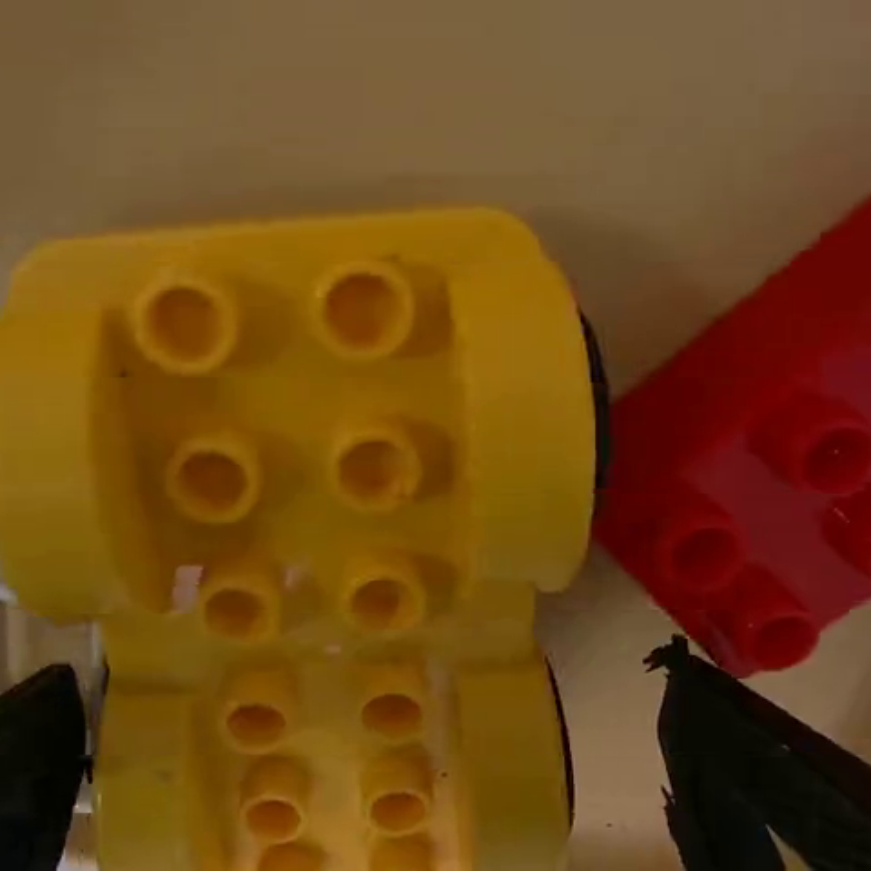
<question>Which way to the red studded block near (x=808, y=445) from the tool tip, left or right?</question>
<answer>right</answer>
